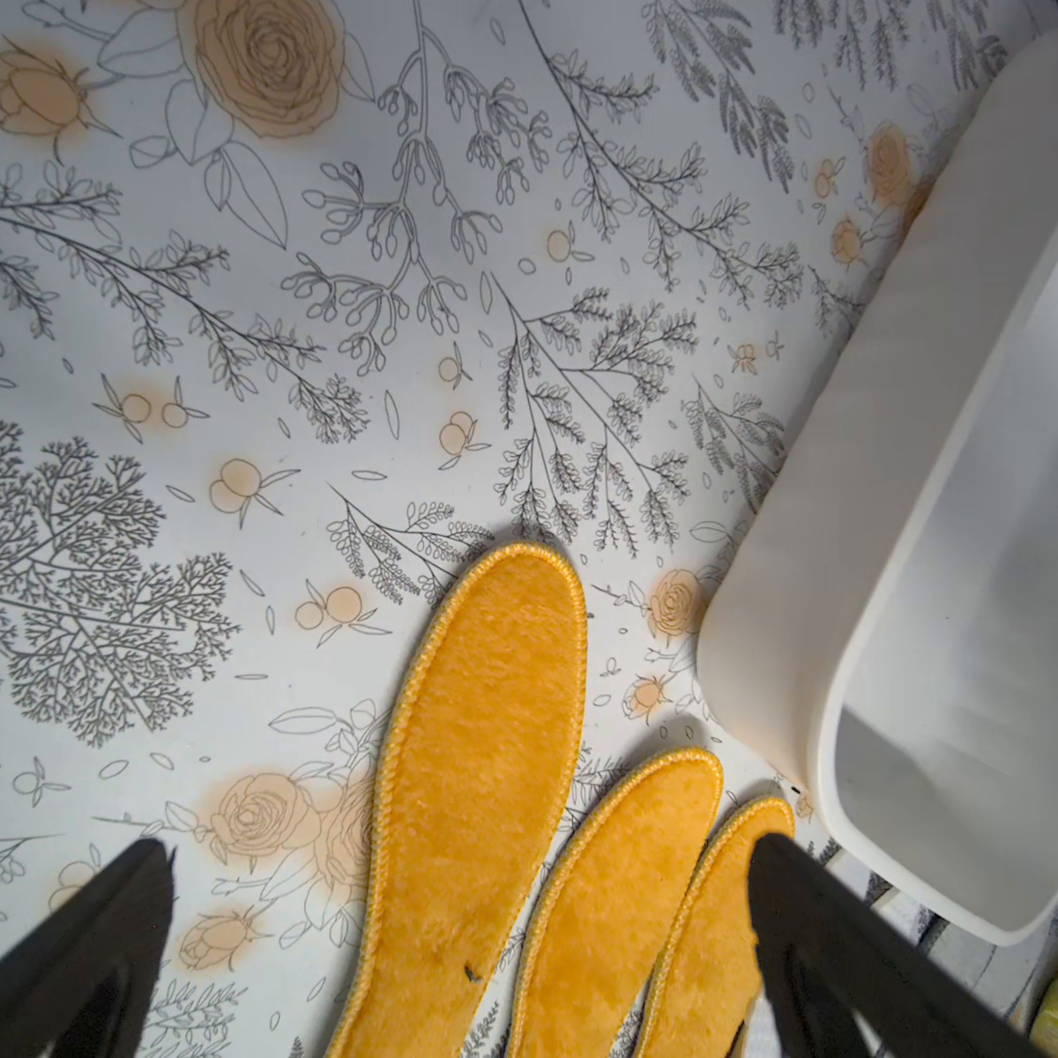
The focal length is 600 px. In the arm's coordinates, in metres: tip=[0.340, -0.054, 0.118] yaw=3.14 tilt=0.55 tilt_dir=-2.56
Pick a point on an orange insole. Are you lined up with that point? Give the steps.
Orange insole: pixel (487, 721)
Going straight down, the gripper lands at: (304, 648)
Error right in the picture ~ 0.060 m
Error up in the picture ~ -0.034 m
Picture right, in the arm's axes = (cos(yaw), sin(yaw)) = (cos(3.14), sin(3.14)) = (-1.000, 0.002)
Picture up, in the arm's axes = (-sin(yaw), cos(yaw)) = (-0.002, -1.000)
Move = error right * picture right + error up * picture up = 0.060 * (-1.000, 0.002) + (-0.034) * (-0.002, -1.000) = (-0.060, 0.034) m
New position = tip + move = (0.340, -0.054) + (-0.060, 0.034) = (0.280, -0.020) m
Distance to move = sqrt((-0.060)**2 + 0.034**2) = 0.069 m
Lined up (within 0.02 m)? 0.069 >= 0.02, so no
